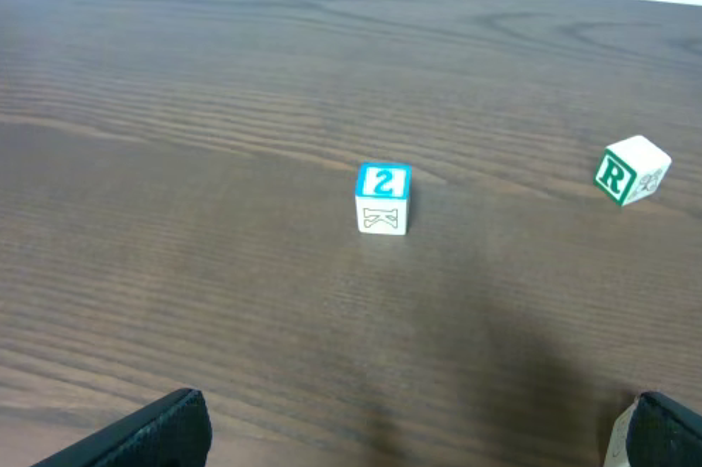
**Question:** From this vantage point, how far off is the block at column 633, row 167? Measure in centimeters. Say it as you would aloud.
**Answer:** Twenty-eight centimetres

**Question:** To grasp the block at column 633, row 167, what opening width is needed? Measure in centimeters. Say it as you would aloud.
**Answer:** Four centimetres

